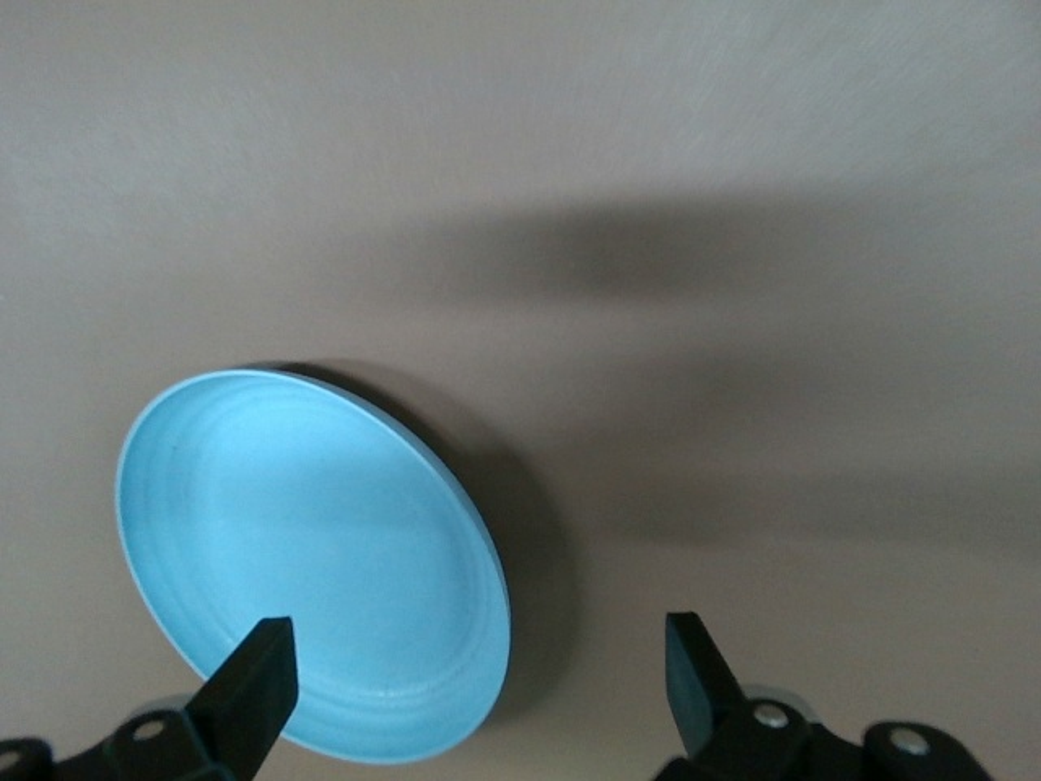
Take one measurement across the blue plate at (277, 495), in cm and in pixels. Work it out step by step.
Real span ≈ 19.7 cm
Edge pixels: (133, 428), (498, 692)
Span in the image = √((498 - 133)² + (692 - 428)²) = 450 px
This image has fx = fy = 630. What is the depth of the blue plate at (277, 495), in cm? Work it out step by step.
Depth = focal length · real span / span in the image = 630 · 19.7 / 450 = 27.6 cm
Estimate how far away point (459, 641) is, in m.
0.28
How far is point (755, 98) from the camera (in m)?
0.18
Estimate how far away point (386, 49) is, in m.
0.21
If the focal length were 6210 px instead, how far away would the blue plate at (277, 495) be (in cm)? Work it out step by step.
Depth = focal length · real span / span in the image = 6210 · 19.7 / 450 = 271.9 cm
